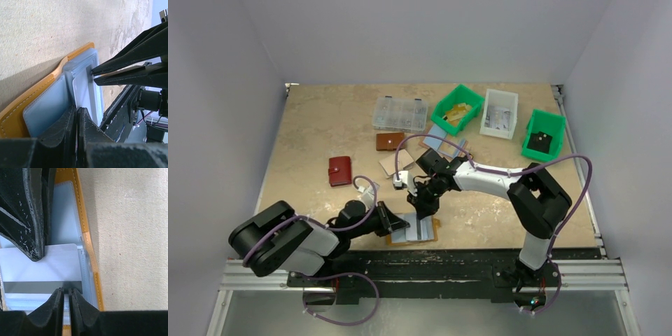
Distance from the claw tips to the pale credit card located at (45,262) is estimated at 2.9 centimeters.
